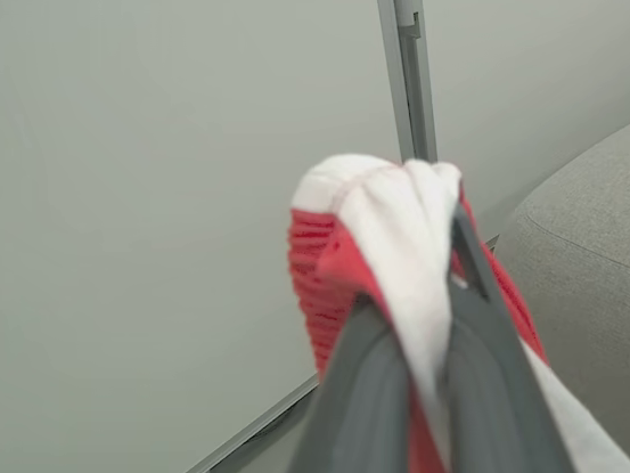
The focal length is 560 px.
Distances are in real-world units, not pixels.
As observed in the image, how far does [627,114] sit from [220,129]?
93.9cm

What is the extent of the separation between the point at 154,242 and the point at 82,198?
3.22 inches

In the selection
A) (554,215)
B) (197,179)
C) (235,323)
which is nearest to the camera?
(554,215)

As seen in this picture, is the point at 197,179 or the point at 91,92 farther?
the point at 197,179

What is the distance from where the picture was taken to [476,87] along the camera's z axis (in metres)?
0.809

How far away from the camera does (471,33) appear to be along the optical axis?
0.761 m

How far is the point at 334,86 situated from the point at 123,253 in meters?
0.287

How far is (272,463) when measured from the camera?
0.803m

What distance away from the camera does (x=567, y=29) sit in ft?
2.906

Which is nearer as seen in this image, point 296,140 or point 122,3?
point 122,3

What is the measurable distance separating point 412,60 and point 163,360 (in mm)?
466

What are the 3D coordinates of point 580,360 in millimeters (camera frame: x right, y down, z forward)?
(250, 121, 507)

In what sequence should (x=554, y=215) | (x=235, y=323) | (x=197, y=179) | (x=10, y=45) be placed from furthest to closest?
1. (x=235, y=323)
2. (x=197, y=179)
3. (x=554, y=215)
4. (x=10, y=45)

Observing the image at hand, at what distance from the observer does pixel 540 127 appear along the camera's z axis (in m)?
0.932

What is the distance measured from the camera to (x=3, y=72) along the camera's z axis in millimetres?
487

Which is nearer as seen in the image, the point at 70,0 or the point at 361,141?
the point at 70,0

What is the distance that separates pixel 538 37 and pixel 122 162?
0.658m

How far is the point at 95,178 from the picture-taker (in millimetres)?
555

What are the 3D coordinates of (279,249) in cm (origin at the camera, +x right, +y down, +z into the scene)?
(-4.0, 1.4, 69.9)

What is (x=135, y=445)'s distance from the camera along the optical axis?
2.225ft

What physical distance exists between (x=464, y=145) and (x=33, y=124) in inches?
22.09

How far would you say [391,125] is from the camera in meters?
0.733

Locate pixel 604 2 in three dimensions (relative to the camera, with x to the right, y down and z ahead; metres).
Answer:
(0.529, -0.434, 0.920)
